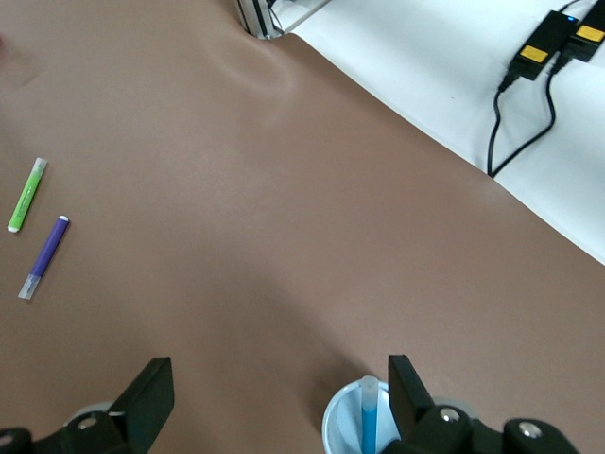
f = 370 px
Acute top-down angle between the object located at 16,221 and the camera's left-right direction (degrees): 84
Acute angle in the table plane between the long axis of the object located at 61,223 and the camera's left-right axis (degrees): 73
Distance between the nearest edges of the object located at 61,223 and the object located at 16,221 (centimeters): 6.6
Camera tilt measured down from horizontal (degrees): 67
